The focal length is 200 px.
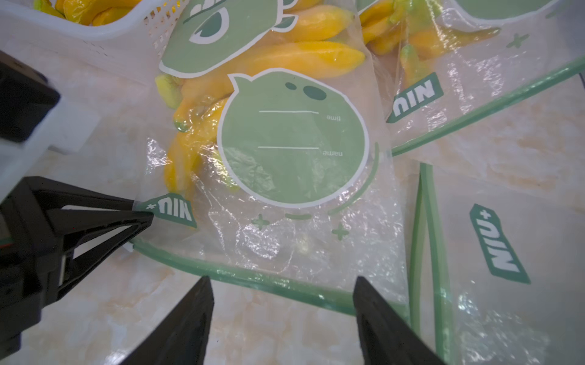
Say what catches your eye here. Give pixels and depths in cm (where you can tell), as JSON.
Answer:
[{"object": "clear zip-top bag", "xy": [294, 138]}, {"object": "green zip strip", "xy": [269, 284], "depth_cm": 19.6}]

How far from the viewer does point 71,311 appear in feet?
0.637

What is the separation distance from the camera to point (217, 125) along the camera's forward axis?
7.40 inches

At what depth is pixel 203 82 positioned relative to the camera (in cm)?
18.8

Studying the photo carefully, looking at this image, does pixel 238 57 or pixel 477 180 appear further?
pixel 477 180

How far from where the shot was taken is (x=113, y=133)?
10.47 inches

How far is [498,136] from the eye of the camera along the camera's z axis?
265mm

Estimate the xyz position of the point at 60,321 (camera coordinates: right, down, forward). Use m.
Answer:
(-0.211, 0.128, 0.191)

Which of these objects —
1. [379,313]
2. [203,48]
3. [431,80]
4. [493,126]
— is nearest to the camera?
[379,313]

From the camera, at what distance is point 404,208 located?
0.231 meters

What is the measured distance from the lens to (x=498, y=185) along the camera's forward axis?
0.790 ft

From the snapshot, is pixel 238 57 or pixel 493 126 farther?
pixel 493 126

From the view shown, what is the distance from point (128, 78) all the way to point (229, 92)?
21.8cm

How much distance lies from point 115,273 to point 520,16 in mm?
442

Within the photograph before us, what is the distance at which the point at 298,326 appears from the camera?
7.52 inches

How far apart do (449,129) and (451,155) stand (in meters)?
0.053

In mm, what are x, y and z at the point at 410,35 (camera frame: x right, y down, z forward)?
(133, -138, 218)

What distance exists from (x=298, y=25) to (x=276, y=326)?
0.867ft
